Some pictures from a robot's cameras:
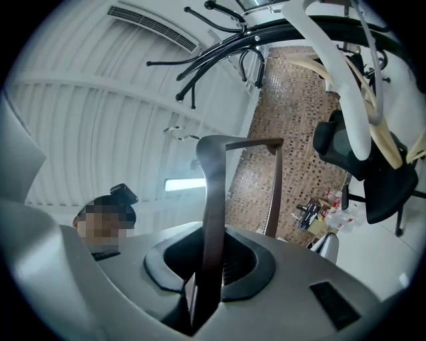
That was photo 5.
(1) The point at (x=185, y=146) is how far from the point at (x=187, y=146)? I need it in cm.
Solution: 5
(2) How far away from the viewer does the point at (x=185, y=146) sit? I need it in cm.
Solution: 229
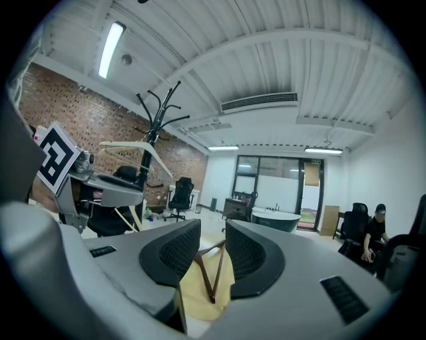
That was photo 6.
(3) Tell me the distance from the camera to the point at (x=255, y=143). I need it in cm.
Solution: 426
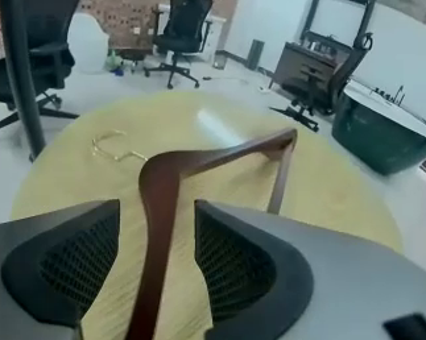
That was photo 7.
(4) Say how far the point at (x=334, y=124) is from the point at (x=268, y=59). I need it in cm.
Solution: 217
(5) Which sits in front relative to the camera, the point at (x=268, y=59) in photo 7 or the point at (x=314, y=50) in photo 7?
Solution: point at (x=314, y=50) in photo 7
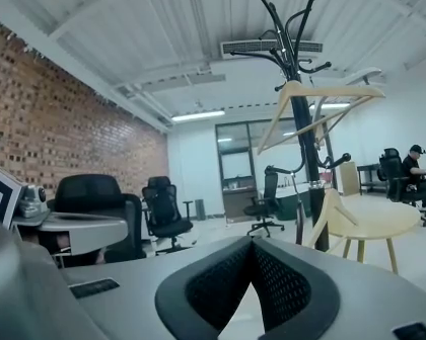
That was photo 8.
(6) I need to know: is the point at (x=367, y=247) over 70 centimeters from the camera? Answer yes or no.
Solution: yes
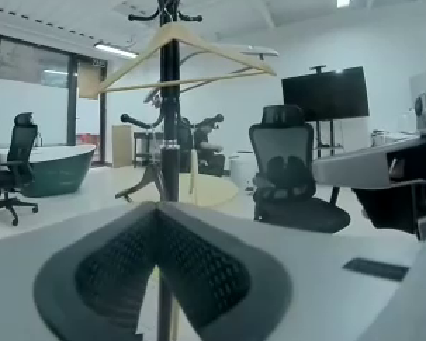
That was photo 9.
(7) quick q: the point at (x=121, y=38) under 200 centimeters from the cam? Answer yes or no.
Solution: no
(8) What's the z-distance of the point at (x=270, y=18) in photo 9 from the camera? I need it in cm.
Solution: 356
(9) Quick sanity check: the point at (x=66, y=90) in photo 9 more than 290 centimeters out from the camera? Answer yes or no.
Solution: yes
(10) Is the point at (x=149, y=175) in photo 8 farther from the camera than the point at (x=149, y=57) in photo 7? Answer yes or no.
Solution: yes
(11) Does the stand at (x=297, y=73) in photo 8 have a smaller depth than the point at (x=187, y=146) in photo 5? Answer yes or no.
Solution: yes
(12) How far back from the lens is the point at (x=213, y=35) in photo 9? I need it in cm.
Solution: 478
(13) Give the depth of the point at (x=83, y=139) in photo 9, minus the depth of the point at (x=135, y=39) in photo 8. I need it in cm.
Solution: 303
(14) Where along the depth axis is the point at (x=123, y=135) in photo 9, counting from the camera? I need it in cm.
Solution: 559
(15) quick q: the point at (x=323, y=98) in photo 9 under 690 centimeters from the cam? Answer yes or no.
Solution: yes
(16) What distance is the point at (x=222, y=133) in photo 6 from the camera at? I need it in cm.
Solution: 406
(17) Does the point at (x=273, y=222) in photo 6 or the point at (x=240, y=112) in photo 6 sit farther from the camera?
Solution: point at (x=273, y=222) in photo 6
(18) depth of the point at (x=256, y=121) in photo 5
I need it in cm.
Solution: 274
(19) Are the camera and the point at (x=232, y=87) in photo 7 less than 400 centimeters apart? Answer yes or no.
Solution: yes
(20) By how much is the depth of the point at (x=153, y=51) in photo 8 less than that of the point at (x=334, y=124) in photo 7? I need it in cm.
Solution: 56
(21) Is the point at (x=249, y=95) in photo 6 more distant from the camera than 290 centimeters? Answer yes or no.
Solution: no
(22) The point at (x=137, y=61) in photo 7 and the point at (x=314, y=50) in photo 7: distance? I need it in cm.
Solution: 293
